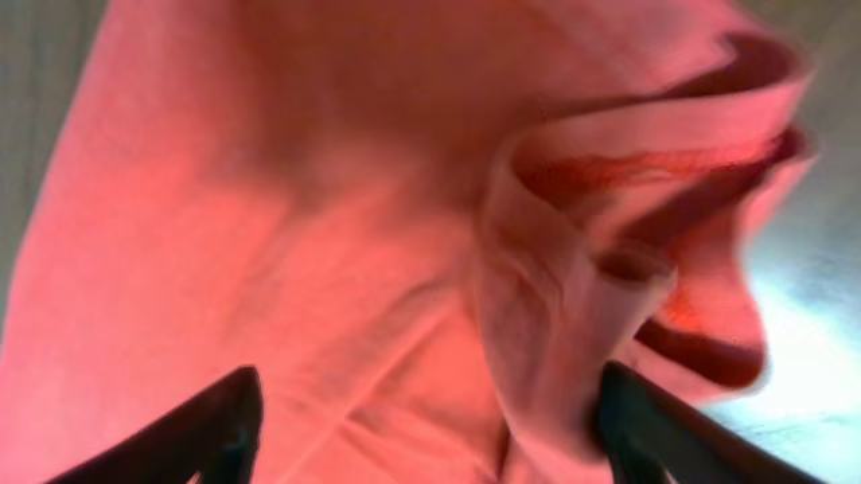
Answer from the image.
1. Figure out the three-component gripper-frame offset to the cloth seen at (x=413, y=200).
0.4 cm left, 2.7 cm up and 5.3 cm forward to get there.
